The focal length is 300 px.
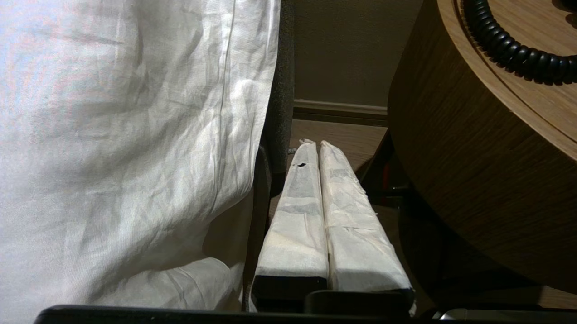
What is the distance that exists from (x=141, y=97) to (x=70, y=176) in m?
0.054

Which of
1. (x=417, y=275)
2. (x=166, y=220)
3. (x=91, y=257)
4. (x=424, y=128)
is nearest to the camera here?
(x=91, y=257)

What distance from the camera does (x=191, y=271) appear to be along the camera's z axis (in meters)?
0.207

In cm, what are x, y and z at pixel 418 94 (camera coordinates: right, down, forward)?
(12.8, -6.6, 29.1)

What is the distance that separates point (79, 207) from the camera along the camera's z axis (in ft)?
0.440

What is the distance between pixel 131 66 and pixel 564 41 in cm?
30.5

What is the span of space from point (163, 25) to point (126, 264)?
0.137 metres

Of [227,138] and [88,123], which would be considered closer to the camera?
[88,123]

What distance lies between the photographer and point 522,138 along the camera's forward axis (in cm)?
19.4

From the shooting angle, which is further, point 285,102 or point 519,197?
point 285,102

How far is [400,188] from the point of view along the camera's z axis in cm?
77.7

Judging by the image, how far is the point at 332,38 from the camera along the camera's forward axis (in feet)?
2.144

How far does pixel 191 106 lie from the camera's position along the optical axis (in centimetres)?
19.3

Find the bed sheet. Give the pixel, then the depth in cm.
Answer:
(126, 148), 15.5 cm

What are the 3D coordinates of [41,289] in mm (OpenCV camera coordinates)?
(-102, 53, 123)

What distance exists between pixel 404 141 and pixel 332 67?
1.485 ft

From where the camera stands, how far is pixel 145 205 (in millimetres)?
158

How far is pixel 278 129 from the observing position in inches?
20.63
